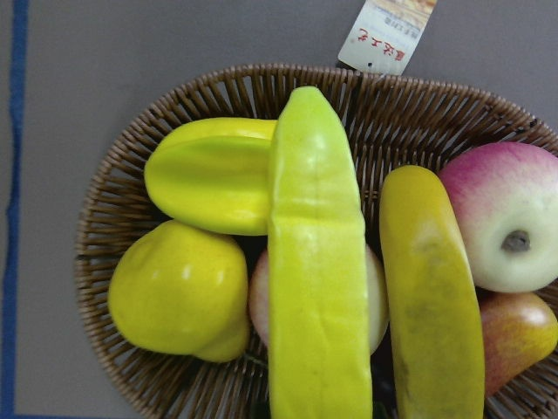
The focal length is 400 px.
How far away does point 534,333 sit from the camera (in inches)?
8.85

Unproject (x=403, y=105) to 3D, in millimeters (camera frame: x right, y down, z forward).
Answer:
(73, -61, 238)

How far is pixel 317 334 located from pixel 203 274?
0.09 metres

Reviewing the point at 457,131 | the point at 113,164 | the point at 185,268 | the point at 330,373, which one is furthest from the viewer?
the point at 457,131

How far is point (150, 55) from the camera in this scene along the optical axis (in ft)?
0.87

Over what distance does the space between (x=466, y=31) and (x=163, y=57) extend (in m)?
0.20

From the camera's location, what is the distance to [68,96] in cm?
26.3

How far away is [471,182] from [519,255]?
0.140 feet

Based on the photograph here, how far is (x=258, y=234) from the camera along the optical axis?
207mm

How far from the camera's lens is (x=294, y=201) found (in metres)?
0.14

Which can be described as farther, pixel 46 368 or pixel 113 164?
pixel 46 368

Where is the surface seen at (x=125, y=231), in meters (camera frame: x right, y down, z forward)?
(-0.093, 0.014, 0.243)

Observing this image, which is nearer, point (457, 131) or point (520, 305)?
point (520, 305)

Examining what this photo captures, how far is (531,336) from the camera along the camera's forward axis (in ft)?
0.74

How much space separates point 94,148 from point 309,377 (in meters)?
0.21

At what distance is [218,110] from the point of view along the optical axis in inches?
9.38

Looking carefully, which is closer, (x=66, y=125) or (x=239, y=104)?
(x=239, y=104)

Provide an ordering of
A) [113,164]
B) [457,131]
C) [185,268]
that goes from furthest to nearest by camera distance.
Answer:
1. [457,131]
2. [113,164]
3. [185,268]

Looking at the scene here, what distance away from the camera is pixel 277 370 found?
130 mm

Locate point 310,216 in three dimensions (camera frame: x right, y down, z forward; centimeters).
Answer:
(1.0, 0.3, 13.7)

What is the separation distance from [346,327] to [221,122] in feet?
0.44

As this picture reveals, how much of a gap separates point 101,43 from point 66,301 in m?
0.17

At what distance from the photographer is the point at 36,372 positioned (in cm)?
27.0
